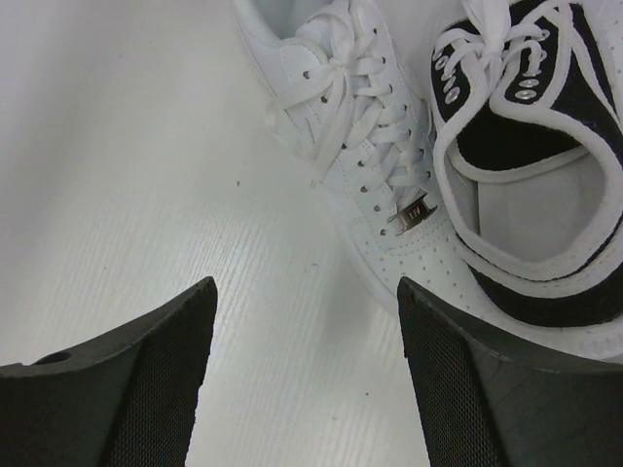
A point further along the ray from the white sneaker at (351, 114) past the black-and-white sneaker at (527, 97) lies on which side of the black-and-white sneaker at (527, 97), left or right? Answer: right
After rotating the frame by 180°, which direction from the white sneaker at (351, 114), left or right, would you look to find the black-and-white sneaker at (527, 97)? Answer: left
